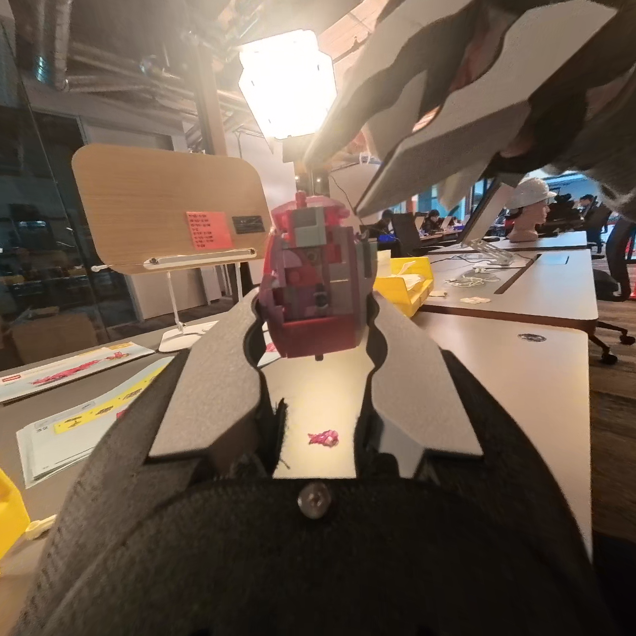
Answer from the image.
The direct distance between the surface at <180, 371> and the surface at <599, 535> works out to 38 cm.
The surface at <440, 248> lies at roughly 198 cm from the camera.
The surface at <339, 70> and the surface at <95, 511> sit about 543 cm from each other.
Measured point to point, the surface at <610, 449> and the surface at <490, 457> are 148 cm apart.
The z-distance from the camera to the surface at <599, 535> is 24 cm.
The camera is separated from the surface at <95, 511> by 5 cm.
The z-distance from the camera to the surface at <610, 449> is 100 cm.
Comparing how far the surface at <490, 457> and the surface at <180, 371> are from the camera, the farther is the surface at <180, 371>.
